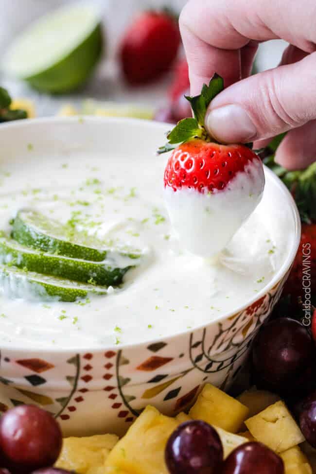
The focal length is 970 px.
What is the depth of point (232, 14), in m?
0.29
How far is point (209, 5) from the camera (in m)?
0.29
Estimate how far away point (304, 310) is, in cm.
32.1
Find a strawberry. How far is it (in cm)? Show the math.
Location: (208, 180)
Edge pixels: (203, 85), (214, 253)
Apparent size = sqrt((214 - 203)**2 + (253 - 85)**2) = 168 px
True size ~ 5.0 cm
Distance from the camera = focal length * true size / apparent size = 970 * 5.0 / 168 = 28.9 cm
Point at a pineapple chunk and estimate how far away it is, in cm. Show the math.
Location: (275, 428)
Edge pixels: (252, 416), (302, 442)
Apparent size = sqrt((302 - 252)**2 + (442 - 416)**2) = 56 px
True size ~ 1.6 cm
Distance from the camera = focal length * true size / apparent size = 970 * 1.6 / 56 = 27.7 cm
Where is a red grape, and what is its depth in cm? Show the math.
Location: (283, 357)
Edge pixels: (281, 318), (286, 393)
Apparent size = sqrt((286 - 281)**2 + (393 - 318)**2) = 75 px
True size ~ 2.3 cm
Distance from the camera = focal length * true size / apparent size = 970 * 2.3 / 75 = 29.7 cm
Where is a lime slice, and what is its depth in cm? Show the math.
Location: (64, 239)
Edge pixels: (13, 223), (139, 257)
Apparent size = sqrt((139 - 13)**2 + (257 - 223)**2) = 131 px
True size ~ 4.2 cm
Distance from the camera = focal length * true size / apparent size = 970 * 4.2 / 131 = 31.1 cm
